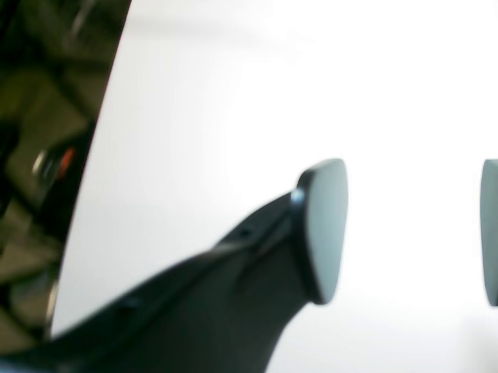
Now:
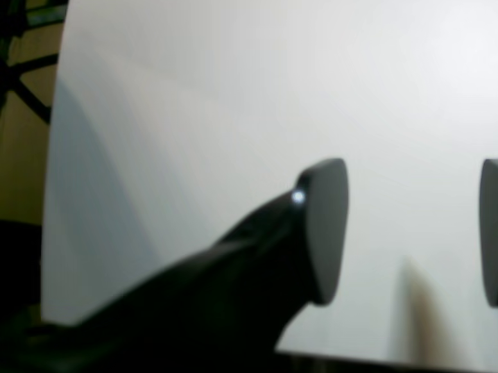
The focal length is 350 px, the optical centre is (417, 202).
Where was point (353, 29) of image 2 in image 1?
out of view
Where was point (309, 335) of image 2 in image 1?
out of view
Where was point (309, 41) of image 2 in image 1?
out of view
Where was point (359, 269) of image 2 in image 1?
out of view
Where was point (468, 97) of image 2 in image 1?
out of view
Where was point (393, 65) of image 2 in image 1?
out of view
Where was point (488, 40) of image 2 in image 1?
out of view
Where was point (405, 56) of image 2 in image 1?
out of view
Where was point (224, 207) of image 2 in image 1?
out of view
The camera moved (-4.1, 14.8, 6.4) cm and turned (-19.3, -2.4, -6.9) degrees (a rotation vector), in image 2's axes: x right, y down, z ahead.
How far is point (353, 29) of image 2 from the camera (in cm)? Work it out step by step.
Same point in image 1: out of view, so can't triangulate
Depth by eye ≈ 17.9 cm
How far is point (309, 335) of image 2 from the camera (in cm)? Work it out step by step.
Same point in image 1: out of view, so can't triangulate
Depth by eye ≈ 17.1 cm
